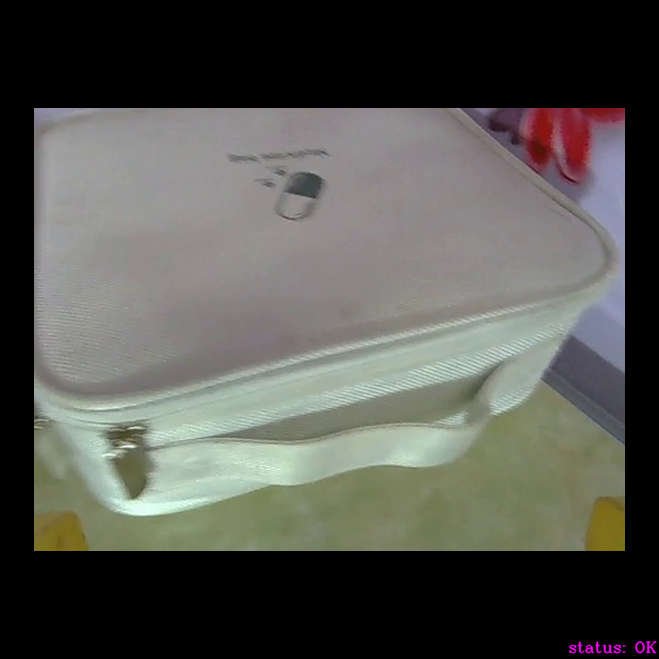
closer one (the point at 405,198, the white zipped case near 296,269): The white zipped case near 296,269
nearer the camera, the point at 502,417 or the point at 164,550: The point at 164,550
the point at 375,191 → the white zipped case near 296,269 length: 0.071 m
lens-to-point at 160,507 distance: 0.214 m
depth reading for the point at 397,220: 0.232 m
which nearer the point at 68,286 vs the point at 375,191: The point at 68,286
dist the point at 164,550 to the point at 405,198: 0.195 m
